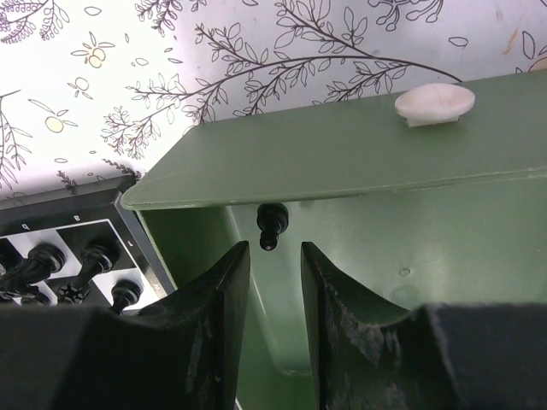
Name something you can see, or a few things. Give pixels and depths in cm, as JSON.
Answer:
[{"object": "green tray", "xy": [359, 162], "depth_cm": 8.9}]

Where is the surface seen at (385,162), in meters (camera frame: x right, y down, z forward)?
(0.028, -0.012, 0.087)

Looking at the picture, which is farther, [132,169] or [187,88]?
[132,169]

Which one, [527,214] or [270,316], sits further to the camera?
[270,316]

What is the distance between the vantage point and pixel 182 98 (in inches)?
5.59

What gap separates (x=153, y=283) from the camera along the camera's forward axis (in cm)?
18.4

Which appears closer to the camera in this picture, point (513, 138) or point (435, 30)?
point (513, 138)

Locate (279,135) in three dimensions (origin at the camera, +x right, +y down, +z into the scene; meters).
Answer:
(0.001, -0.026, 0.117)

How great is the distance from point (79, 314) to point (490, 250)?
18.4 centimetres

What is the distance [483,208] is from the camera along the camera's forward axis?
0.154 meters

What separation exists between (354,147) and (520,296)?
15.4 centimetres

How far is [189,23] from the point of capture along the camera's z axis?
126 mm

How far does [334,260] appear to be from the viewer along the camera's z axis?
0.181 meters

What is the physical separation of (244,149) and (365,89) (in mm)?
57

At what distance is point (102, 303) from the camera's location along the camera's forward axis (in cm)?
19.9

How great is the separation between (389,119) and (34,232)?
7.04 inches

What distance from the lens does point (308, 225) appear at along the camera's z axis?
0.170m

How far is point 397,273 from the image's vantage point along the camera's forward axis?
0.182 metres
